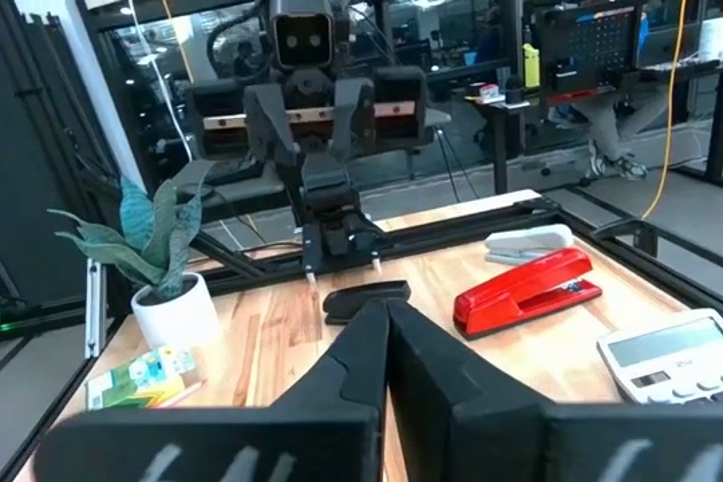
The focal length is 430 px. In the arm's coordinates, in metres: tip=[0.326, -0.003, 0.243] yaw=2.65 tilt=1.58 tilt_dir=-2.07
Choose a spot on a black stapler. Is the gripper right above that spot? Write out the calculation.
Black stapler: at (344, 301)
Spot straight below the gripper: below the image
Offset right in the image ~ -0.050 m
Offset up in the image ~ 0.394 m
Image right, in the arm's axes = (cos(yaw), sin(yaw)) = (cos(2.65), sin(2.65)) = (-0.882, 0.472)
Image up, in the arm's axes = (-sin(yaw), cos(yaw)) = (-0.472, -0.882)
Move = offset right * image right + offset up * image up = -0.050 * (-0.882, 0.472) + 0.394 * (-0.472, -0.882) = (-0.142, -0.371) m
New position = tip + move = (0.326, -0.003) + (-0.142, -0.371) = (0.184, -0.374) m
Length of the move = sqrt((-0.142)**2 + (-0.371)**2) = 0.397 m
Lined up (within 0.02 m)? 0.397 >= 0.02, so no
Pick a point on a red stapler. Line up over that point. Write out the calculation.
Red stapler: at (537, 288)
Spot straight below the gripper: below the image
Offset right in the image ~ 0.173 m
Offset up in the image ~ 0.346 m
Image right, in the arm's axes = (cos(yaw), sin(yaw)) = (cos(2.65), sin(2.65)) = (-0.882, 0.472)
Image up, in the arm's axes = (-sin(yaw), cos(yaw)) = (-0.472, -0.882)
Move = offset right * image right + offset up * image up = 0.173 * (-0.882, 0.472) + 0.346 * (-0.472, -0.882) = (-0.316, -0.224) m
New position = tip + move = (0.326, -0.003) + (-0.316, -0.224) = (0.010, -0.227) m
Length of the move = sqrt((-0.316)**2 + (-0.224)**2) = 0.387 m
Lined up before the move (within 0.02 m)? 0.387 >= 0.02, so no
